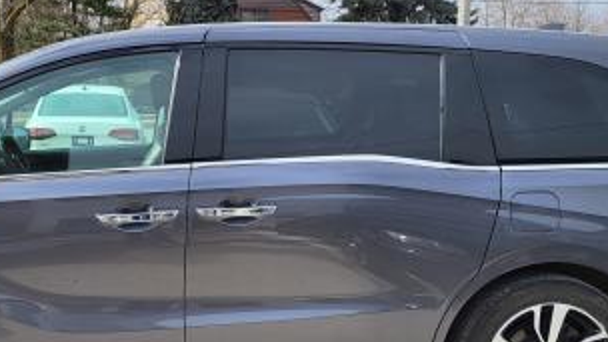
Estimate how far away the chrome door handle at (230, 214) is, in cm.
359.1
